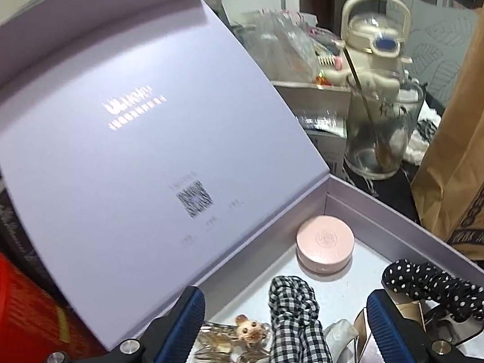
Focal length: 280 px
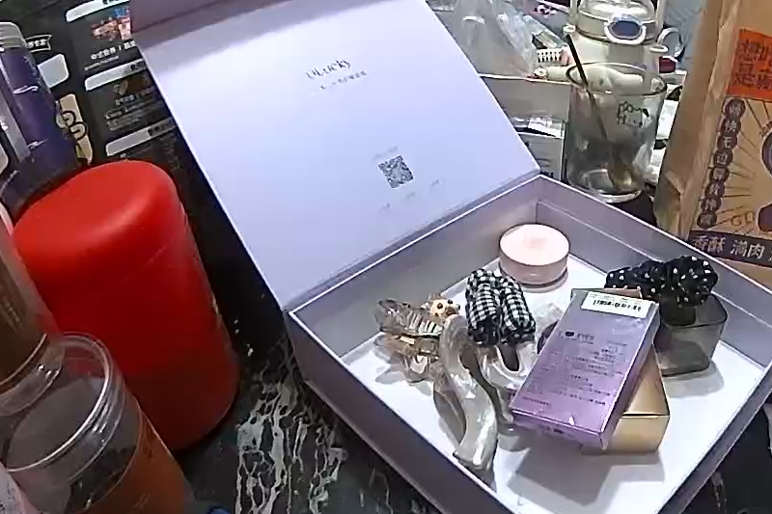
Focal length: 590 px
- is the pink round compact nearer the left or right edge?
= right
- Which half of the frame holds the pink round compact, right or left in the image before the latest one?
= right
